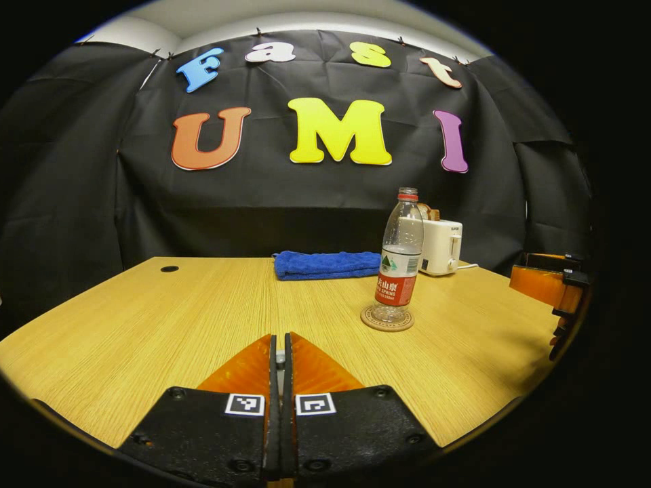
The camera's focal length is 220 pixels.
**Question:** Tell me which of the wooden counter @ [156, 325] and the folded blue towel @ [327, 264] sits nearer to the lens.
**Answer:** the wooden counter

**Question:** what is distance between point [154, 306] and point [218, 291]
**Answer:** 14 cm

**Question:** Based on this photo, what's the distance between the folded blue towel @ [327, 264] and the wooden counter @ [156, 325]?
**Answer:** 40 cm

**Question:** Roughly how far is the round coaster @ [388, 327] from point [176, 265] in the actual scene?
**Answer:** 58 cm

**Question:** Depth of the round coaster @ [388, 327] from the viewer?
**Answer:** 28 cm

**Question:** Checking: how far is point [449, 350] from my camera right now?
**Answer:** 21 cm

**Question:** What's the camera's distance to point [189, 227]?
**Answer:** 62 cm

